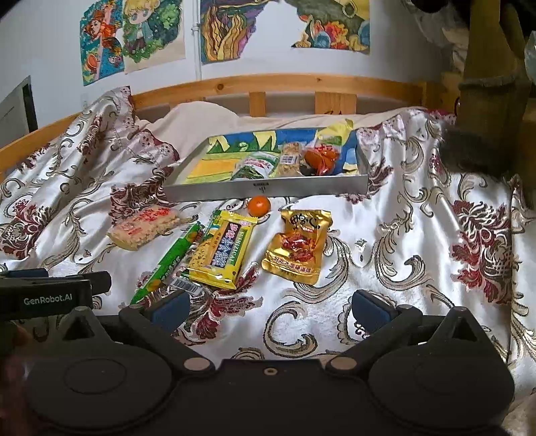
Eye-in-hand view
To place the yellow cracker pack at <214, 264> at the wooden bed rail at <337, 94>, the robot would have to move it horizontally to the right in the image.
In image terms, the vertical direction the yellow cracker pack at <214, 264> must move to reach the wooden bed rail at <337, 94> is up.
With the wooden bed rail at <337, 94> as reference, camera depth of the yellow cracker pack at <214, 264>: closer.
